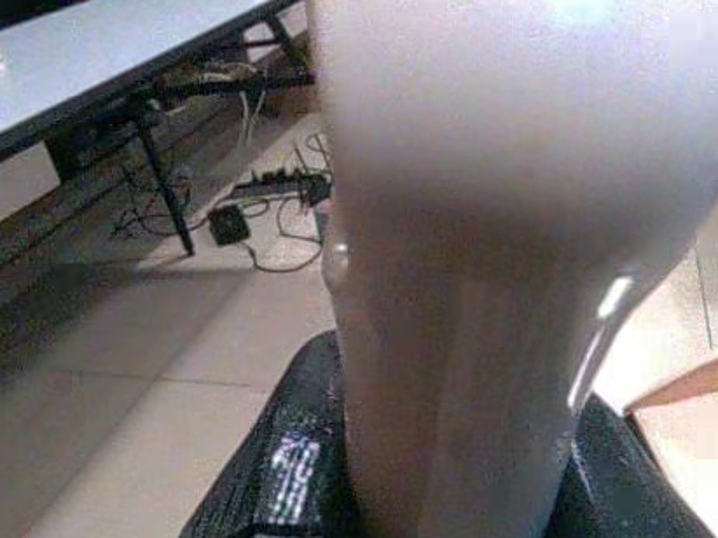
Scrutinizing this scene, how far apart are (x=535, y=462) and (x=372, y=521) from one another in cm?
1.9

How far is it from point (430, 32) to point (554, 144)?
0.038 ft

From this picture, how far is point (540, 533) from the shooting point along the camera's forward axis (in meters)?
0.060

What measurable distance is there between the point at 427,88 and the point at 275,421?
0.125 ft

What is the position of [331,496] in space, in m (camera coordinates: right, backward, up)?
(-0.002, -0.064, -0.021)

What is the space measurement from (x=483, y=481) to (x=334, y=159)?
0.028 metres

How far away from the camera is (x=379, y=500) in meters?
0.064

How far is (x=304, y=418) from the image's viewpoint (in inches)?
2.69

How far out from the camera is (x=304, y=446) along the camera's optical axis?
2.59 inches

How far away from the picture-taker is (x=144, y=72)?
2.822 ft

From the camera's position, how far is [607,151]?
0.051m

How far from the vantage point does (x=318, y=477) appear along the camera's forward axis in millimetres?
64

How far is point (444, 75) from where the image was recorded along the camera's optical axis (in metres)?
0.049

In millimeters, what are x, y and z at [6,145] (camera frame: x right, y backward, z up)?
(-331, -682, 115)

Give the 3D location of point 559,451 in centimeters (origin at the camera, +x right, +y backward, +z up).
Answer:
(1.6, -5.6, -1.5)

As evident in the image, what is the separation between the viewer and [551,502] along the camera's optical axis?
0.060m
